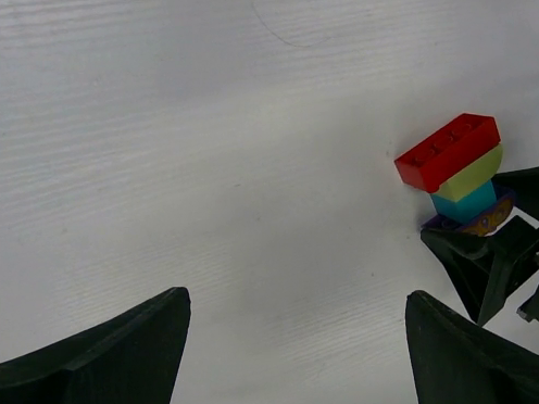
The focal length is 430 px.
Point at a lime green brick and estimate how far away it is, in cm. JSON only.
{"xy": [479, 172], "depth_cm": 28.6}
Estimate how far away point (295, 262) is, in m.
0.299
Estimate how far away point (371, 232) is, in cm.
31.2
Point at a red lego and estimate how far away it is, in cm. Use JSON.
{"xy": [469, 135], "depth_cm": 27.5}
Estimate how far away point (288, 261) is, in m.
0.297
